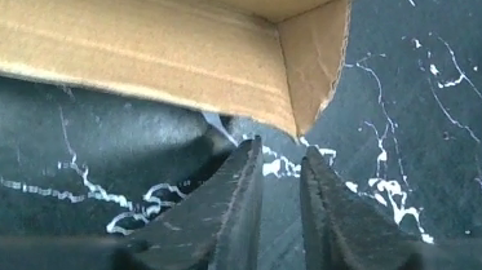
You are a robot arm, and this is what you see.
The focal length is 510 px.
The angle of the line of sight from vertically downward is 25 degrees.
